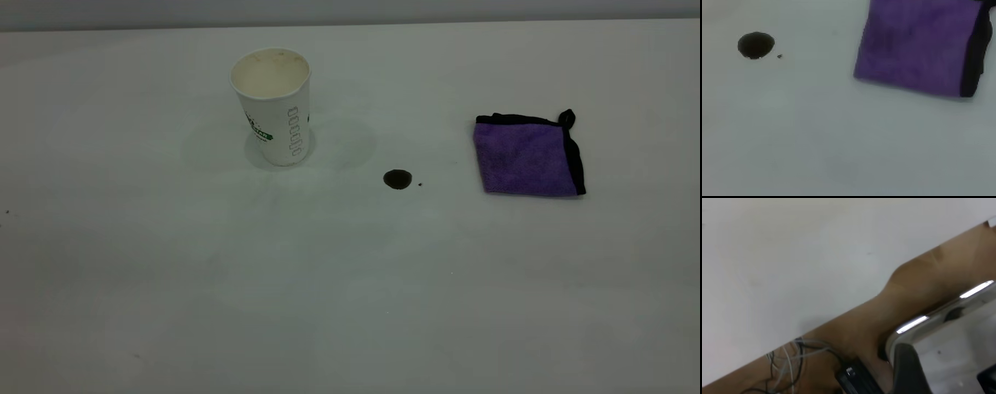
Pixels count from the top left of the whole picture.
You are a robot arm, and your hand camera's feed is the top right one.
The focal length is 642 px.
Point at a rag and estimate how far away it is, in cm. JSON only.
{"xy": [918, 39], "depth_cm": 58.2}
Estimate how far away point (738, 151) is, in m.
0.540
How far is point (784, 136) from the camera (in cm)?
54.6
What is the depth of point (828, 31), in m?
0.603
